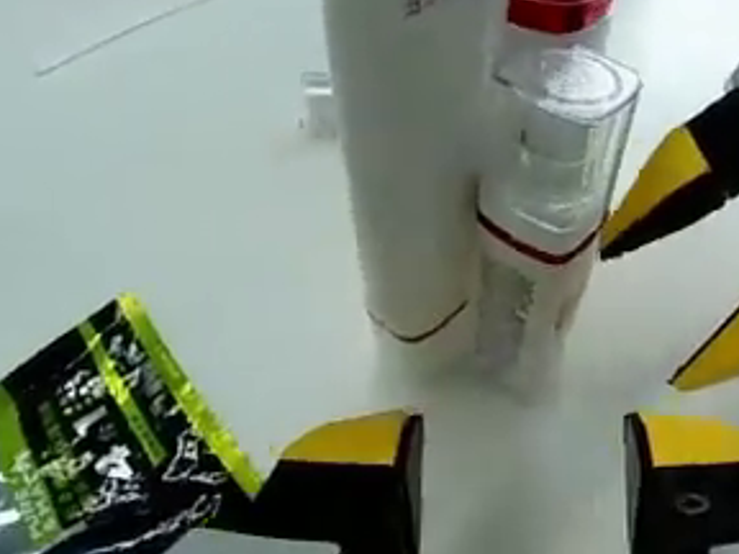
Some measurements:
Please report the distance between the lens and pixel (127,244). 25.0 centimeters.
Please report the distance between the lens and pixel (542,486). 16.7 centimeters.
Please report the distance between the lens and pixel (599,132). 10.3 centimeters.
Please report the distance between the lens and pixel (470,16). 10.2 centimeters.
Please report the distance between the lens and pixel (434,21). 9.6 centimeters.
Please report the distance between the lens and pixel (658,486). 7.0 centimeters.
